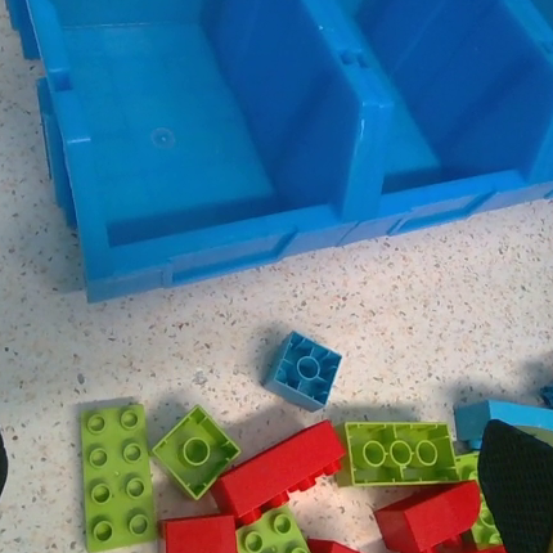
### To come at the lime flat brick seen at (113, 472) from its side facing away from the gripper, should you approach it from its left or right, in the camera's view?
left

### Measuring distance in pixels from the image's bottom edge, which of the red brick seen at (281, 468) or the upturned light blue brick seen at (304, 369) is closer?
the red brick

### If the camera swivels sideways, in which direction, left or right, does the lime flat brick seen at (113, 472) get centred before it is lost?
left

